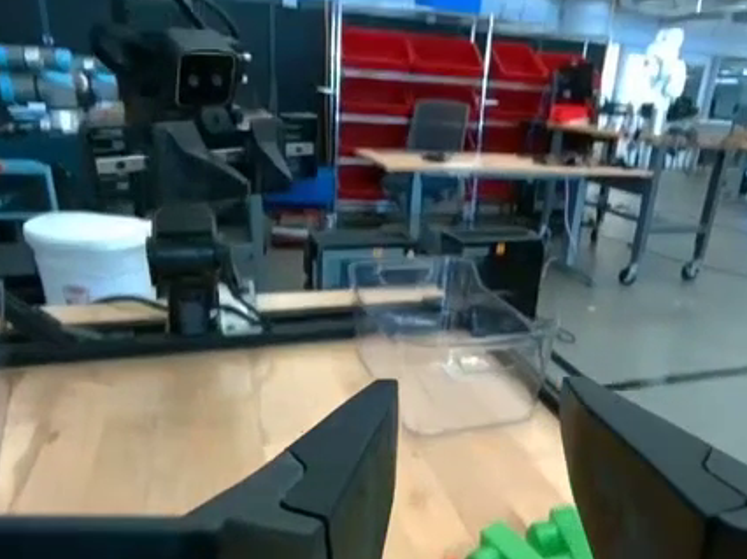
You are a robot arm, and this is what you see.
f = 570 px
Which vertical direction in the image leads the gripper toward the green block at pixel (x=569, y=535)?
down
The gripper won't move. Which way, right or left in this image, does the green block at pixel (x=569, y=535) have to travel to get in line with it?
left
